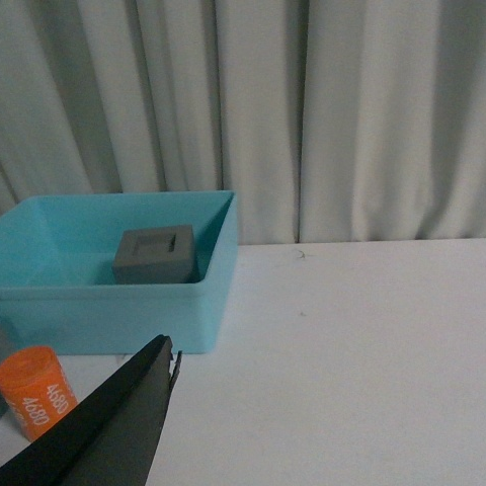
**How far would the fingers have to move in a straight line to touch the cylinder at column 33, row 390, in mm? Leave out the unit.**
339

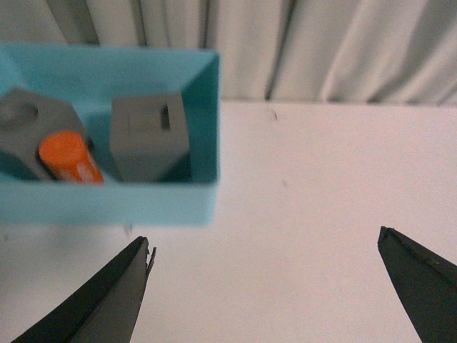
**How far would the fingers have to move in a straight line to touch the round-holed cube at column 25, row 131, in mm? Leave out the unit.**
351

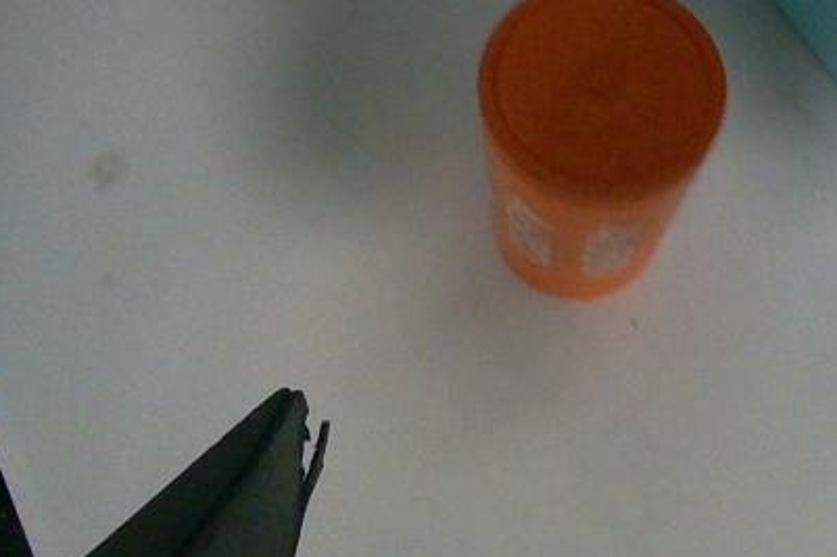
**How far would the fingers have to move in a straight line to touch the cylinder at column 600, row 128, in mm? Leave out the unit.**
62

